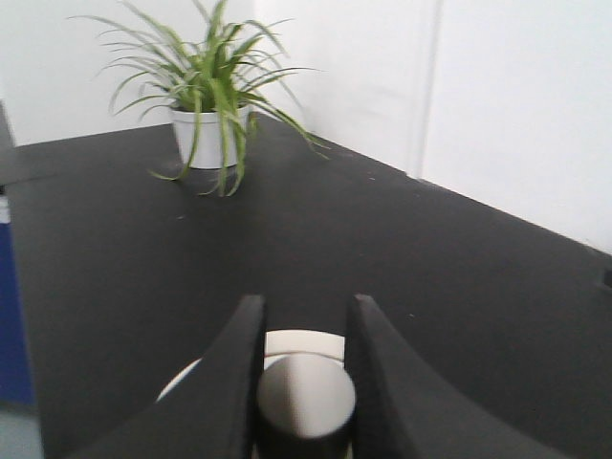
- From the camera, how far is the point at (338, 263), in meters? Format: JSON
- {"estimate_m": 0.722}
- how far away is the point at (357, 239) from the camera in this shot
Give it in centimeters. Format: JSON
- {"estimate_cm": 79.3}
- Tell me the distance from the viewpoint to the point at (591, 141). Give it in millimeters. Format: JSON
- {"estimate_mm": 681}
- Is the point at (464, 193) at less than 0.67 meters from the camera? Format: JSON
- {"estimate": false}
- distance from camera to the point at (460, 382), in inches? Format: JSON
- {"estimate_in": 19.6}
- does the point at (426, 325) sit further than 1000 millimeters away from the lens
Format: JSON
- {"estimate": false}
